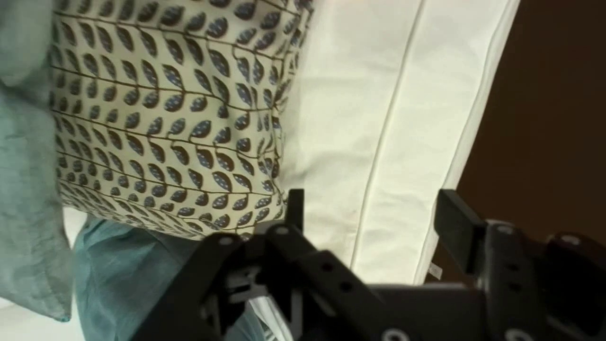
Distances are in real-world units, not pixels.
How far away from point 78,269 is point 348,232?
17.50 inches

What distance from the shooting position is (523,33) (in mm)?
424

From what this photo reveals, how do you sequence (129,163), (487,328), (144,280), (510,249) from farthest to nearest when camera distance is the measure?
(144,280) > (129,163) > (510,249) > (487,328)

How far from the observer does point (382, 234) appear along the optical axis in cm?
49.1

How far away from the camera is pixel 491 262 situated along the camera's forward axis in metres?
0.10

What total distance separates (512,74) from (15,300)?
589 millimetres

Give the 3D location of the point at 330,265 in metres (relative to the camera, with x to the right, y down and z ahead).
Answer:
(0.007, 0.026, 0.095)

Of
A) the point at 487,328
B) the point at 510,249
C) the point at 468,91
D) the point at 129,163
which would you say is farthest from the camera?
the point at 468,91

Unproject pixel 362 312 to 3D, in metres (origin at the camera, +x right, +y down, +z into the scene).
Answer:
(0.012, 0.031, 0.075)

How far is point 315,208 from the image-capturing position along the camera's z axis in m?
0.46

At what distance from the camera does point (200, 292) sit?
90mm

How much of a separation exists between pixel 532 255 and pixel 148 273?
0.54 m

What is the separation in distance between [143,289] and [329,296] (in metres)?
0.52

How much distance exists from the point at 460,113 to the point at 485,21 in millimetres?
106

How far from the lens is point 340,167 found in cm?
43.7

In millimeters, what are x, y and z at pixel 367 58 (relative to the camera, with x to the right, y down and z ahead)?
(69, -126, 386)

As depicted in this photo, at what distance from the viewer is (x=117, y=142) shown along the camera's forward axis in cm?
31.6

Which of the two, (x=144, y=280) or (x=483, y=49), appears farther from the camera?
(x=144, y=280)

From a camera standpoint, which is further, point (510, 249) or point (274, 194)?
point (274, 194)

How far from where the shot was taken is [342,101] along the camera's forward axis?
405 millimetres

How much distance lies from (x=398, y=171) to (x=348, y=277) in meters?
0.38

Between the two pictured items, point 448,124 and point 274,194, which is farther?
point 448,124

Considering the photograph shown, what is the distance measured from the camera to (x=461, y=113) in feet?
1.44
